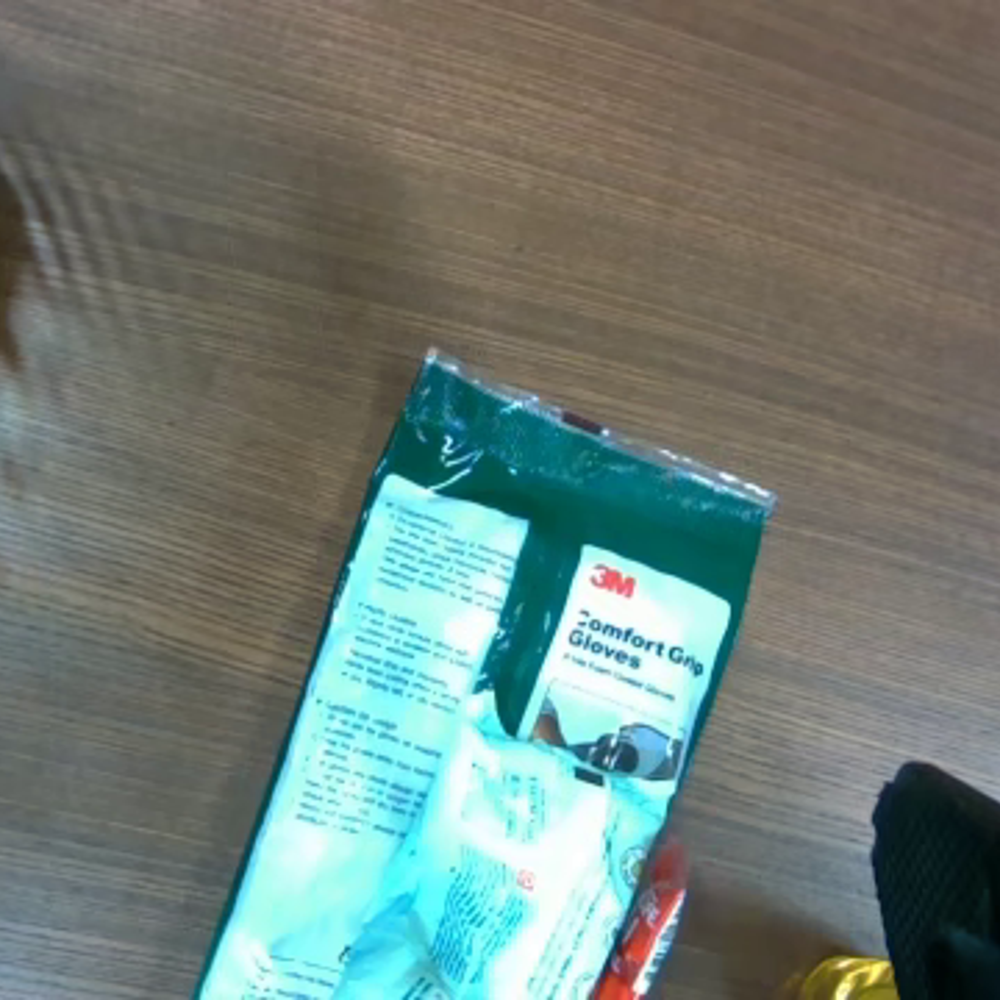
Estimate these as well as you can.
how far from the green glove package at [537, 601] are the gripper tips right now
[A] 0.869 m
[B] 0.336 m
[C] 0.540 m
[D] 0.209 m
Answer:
D
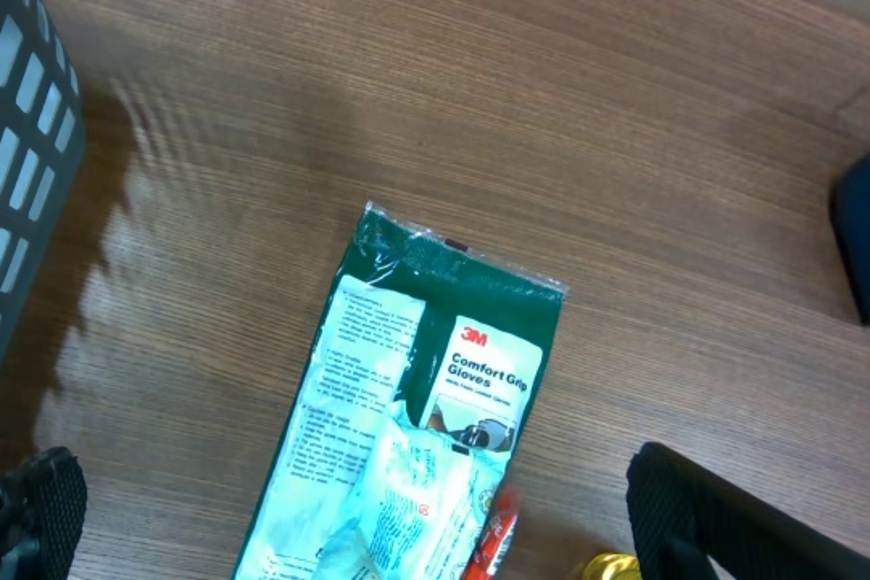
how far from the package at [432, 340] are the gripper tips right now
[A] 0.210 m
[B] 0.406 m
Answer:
A
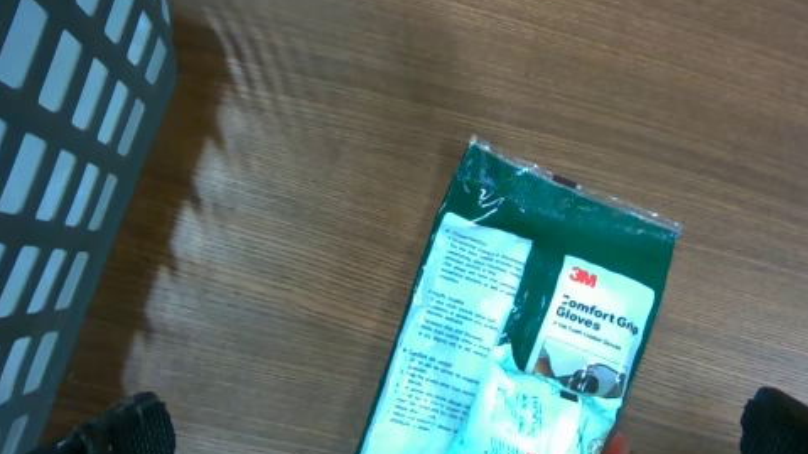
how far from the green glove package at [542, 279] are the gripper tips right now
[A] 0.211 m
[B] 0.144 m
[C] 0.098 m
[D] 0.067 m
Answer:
A
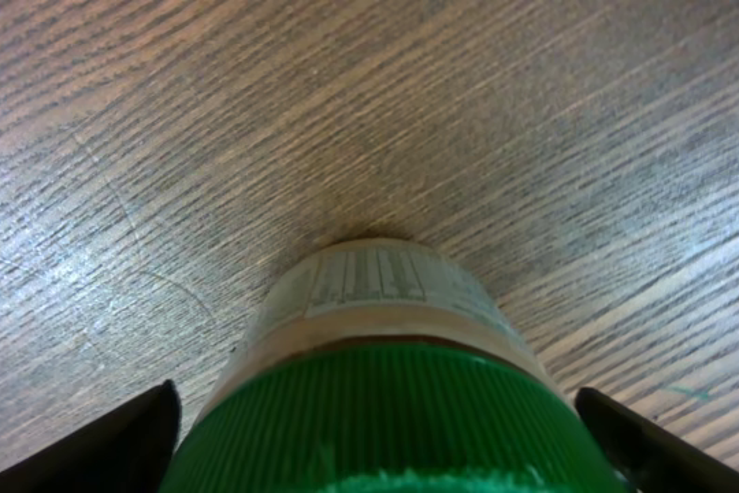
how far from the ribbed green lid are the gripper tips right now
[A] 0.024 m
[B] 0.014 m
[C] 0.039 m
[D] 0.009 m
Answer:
C
